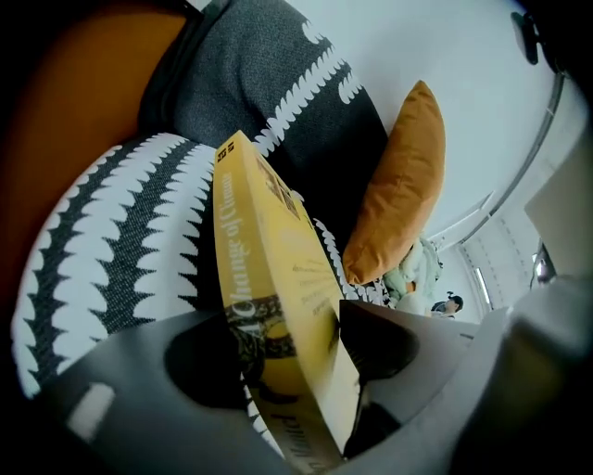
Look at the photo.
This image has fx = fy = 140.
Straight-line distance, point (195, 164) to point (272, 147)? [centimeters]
16.0 cm

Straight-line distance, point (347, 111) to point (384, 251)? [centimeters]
31.2 cm

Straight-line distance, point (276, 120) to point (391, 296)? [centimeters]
64.1 cm

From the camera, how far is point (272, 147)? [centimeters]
25.8 cm

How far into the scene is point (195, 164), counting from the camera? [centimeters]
15.4 cm

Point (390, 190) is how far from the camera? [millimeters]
260 mm

